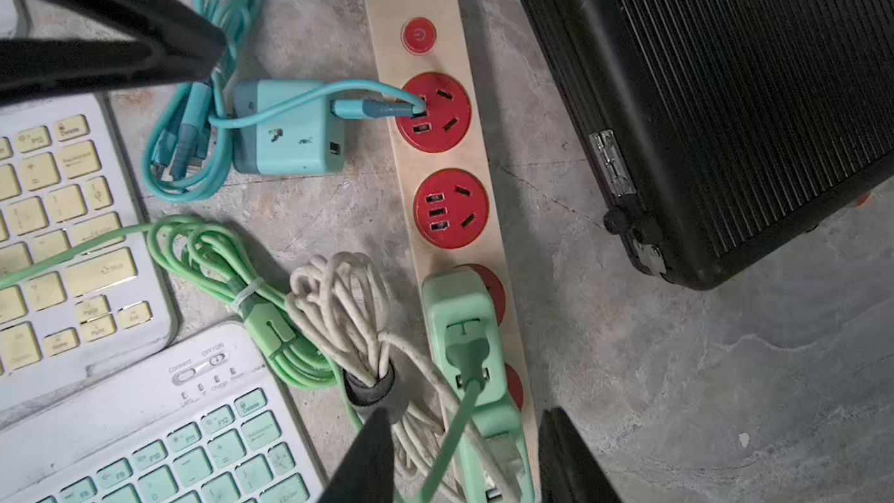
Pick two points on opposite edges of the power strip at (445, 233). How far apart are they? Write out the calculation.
Real size ≈ 4.5 cm
Endpoints: (409, 240), (499, 223)
Size in pixels = sqrt((499 - 409)^2 + (240 - 223)^2) = 92 px
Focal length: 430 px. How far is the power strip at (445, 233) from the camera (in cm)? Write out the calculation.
Distance = focal length * real size / size in pixels = 430 * 4.5 / 92 = 21.0 cm
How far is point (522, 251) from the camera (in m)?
0.249
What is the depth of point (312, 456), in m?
0.227
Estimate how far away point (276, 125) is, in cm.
19.9
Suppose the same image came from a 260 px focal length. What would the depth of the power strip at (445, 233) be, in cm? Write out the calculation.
Distance = focal length * real size / size in pixels = 260 * 4.5 / 92 = 12.7 cm
